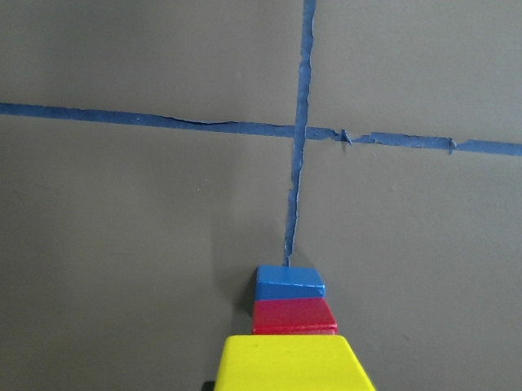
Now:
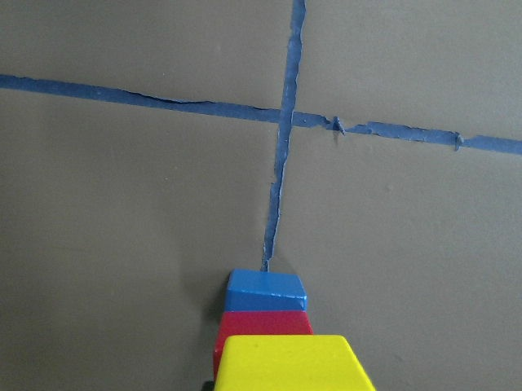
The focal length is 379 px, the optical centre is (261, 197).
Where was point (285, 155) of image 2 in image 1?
[301, 164]
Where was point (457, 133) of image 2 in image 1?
[450, 139]
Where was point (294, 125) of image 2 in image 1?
[307, 139]
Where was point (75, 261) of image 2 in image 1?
[123, 264]
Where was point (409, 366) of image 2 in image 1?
[417, 344]
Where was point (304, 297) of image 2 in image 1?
[323, 286]
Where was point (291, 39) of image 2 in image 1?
[302, 64]
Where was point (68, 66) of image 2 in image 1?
[110, 97]
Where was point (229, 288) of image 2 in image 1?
[258, 281]
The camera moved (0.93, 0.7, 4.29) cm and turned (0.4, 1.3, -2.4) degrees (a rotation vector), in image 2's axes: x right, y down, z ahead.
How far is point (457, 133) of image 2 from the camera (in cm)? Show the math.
Same point in image 1: (450, 139)
Lens distortion: small
Corrected for the turn = (450, 139) rotated by (-0.4, -1.3, 2.4) degrees = (441, 150)
Disparity in y = 150 − 133 = 17 px
Pixels from centre = 150 − 197 = -47 px
Depth = (focal length × move down − pixels from centre × move ahead) ÷ disparity = (379 × 0.7 − (-47) × 4.29) ÷ 17 = (265.3 − (-201.63)) ÷ 17 = 466.93 ÷ 17 = 27.5 cm
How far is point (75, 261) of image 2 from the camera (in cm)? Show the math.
Same point in image 1: (123, 264)
Lens distortion: small
Corrected for the turn = (123, 264) rotated by (-0.4, -1.3, 2.4) degrees = (110, 261)
Disparity in x = 110 − 75 = 35 px
Pixels from centre = 110 − 261 = -151 px
Depth = (focal length × move right − pixels from centre × move ahead) ÷ disparity = (379 × 0.93 − (-151) × 4.29) ÷ 35 = (352.47 − (-647.79)) ÷ 35 = 1000.26 ÷ 35 = 28.6 cm
